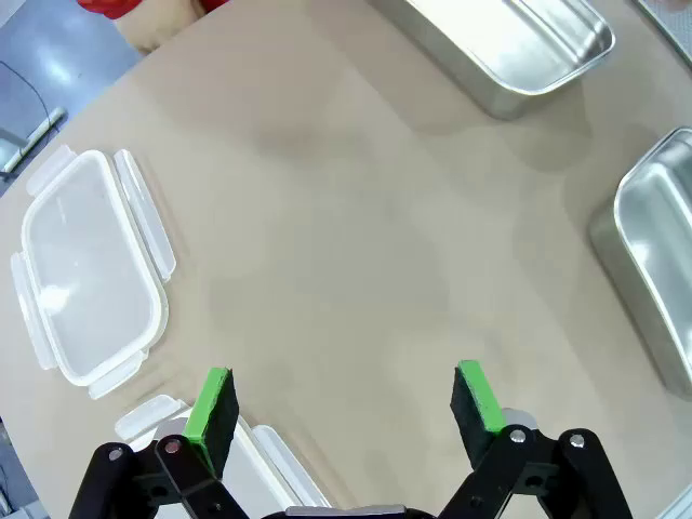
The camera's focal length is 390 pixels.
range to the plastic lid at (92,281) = 27.2cm
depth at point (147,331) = 25.8cm
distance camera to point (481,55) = 26.0cm
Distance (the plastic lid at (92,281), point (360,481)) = 25.5cm
